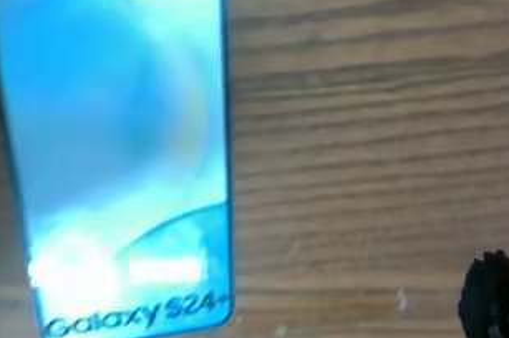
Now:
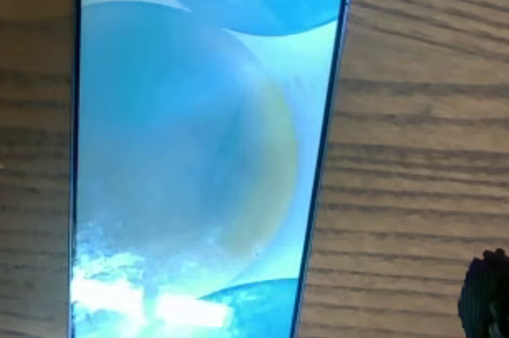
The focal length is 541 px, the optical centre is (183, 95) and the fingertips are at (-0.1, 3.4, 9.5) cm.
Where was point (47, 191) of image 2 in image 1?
out of view
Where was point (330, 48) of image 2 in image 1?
out of view
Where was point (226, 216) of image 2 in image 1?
[154, 160]
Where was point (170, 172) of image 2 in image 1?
[98, 128]
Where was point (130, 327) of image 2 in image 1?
[86, 273]
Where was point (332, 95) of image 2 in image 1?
[227, 36]
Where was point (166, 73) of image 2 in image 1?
[75, 39]
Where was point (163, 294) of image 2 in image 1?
[109, 239]
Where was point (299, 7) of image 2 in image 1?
out of view
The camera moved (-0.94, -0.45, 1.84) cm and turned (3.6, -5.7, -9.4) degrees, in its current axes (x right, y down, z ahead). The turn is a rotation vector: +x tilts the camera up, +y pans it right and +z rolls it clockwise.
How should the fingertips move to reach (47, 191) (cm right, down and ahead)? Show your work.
Same point in image 1: out of view, so can't triangulate
Estimated depth: about 17.0 cm
Right of the camera = (x - centre x) * depth / focal length = (47 - 183) * 17.0 / 541 = -4.3 cm
Down from the camera = (y - centre y) * depth / focal length = (191 - 95) * 17.0 / 541 = 3.0 cm
Offset = (right, down, depth) - fingertips = (-4.3, 3.0, 17.0) - (-0.1, 3.4, 9.5) = (-4.2, -0.4, 7.5) cm
Between the fingers? no
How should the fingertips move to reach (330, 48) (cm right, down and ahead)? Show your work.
Same point in image 1: out of view, so can't triangulate
Estimated depth: about 15.2 cm
Right of the camera = (x - centre x) * depth / focal length = (330 - 183) * 15.2 / 541 = 4.1 cm
Down from the camera = (y - centre y) * depth / focal length = (48 - 95) * 15.2 / 541 = -1.3 cm
Offset = (right, down, depth) - fingertips = (4.1, -1.3, 15.2) - (-0.1, 3.4, 9.5) = (4.2, -4.7, 5.7) cm
Between the fingers? no
